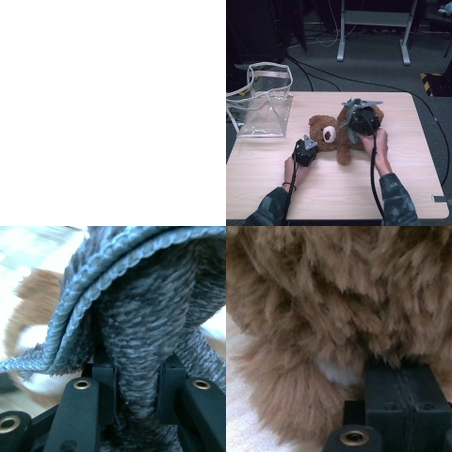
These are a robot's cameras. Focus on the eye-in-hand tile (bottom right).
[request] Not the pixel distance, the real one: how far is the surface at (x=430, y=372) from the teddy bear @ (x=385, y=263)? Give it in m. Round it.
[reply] 0.03
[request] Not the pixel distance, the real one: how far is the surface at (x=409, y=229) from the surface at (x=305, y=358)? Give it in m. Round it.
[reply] 0.05
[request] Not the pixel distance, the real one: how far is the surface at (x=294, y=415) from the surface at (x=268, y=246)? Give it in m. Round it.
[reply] 0.05
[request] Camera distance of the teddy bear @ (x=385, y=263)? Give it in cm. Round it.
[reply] 7
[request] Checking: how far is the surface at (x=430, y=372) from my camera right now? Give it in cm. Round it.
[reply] 9
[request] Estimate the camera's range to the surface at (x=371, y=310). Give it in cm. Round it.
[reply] 8
